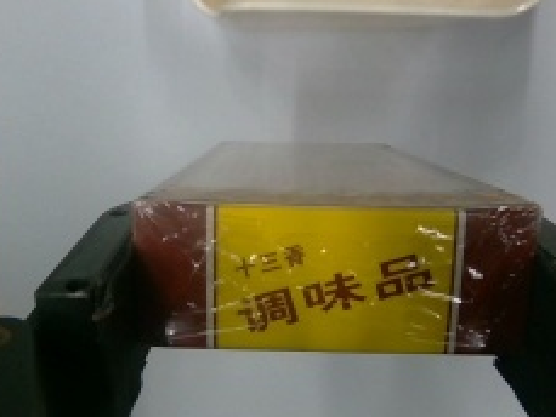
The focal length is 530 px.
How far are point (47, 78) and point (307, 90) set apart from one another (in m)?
0.139

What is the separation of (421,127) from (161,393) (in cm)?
21.7

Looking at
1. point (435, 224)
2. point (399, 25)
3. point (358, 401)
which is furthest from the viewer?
point (358, 401)

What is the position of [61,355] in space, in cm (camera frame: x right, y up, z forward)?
(-2.9, -2.0, 7.0)

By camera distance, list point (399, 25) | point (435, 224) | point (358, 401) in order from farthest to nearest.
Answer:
point (358, 401) > point (399, 25) > point (435, 224)

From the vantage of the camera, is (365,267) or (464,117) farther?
(464,117)

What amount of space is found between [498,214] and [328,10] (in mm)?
137

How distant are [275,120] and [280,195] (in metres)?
0.208

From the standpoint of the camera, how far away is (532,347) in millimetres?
80

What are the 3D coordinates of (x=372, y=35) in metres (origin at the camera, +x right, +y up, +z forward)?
(0.050, 0.092, 0.281)

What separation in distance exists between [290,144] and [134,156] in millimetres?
85

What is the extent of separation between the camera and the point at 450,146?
11.56 inches

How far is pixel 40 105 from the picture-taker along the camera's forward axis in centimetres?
28.1

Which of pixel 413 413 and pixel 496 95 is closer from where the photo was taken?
pixel 496 95

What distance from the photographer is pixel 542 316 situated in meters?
0.077

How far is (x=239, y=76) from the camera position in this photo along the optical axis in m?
0.282

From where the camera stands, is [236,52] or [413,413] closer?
[236,52]

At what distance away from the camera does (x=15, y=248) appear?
0.967 feet

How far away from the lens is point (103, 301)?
0.070 m

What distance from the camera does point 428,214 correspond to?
76 mm

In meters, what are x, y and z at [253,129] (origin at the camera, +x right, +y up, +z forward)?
(-0.013, 0.043, 0.288)

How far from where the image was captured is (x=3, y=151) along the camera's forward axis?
0.285 m

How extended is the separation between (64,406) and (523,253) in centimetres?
6.9
